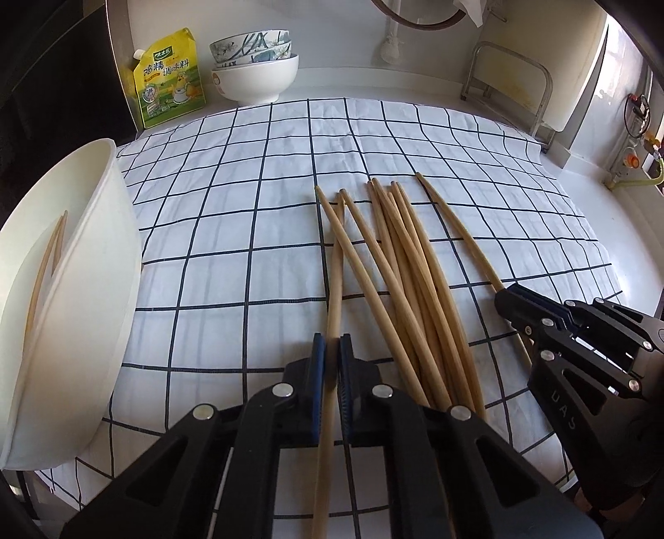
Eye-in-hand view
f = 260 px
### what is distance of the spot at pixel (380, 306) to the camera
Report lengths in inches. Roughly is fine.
approx. 5 inches

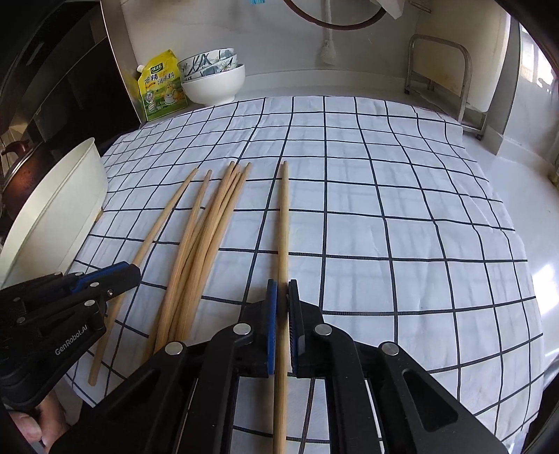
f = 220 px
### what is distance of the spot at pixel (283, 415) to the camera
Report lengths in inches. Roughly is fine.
approx. 3 inches

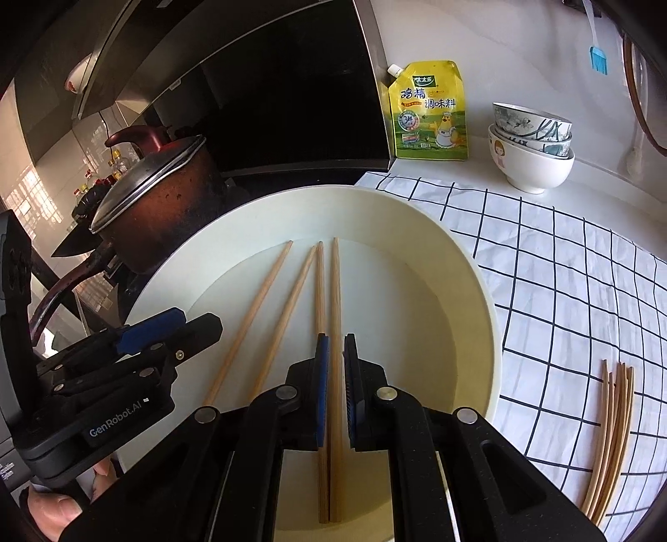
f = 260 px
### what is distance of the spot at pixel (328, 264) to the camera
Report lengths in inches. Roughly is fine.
approx. 9 inches

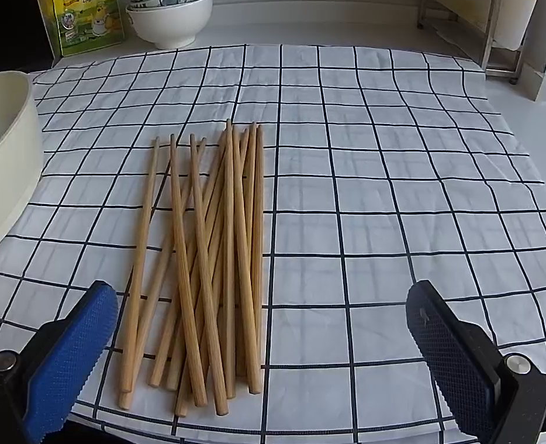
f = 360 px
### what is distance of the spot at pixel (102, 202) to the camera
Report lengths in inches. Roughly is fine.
approx. 11 inches

